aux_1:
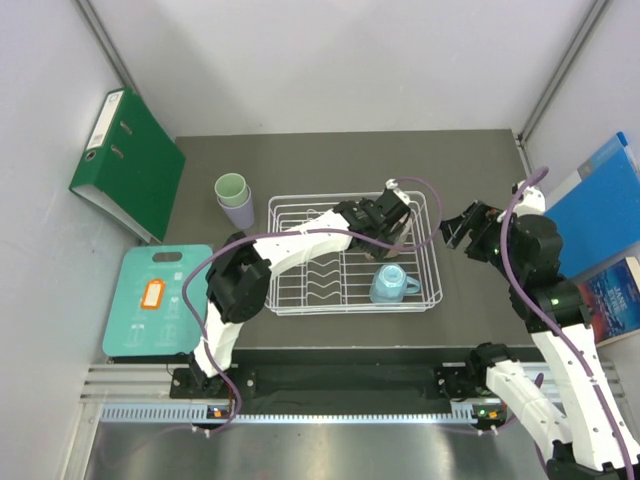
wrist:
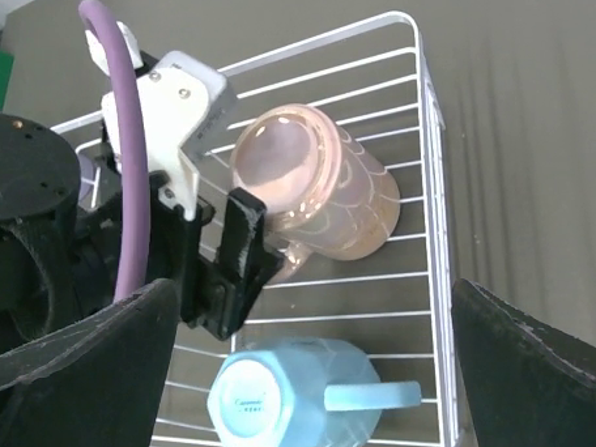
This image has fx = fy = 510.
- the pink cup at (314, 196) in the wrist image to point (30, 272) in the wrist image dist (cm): 15.1
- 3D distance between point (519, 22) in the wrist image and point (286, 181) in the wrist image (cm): 25.1
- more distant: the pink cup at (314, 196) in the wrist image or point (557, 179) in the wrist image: point (557, 179) in the wrist image
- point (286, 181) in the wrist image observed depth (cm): 30.3
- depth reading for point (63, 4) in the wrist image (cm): 79.8
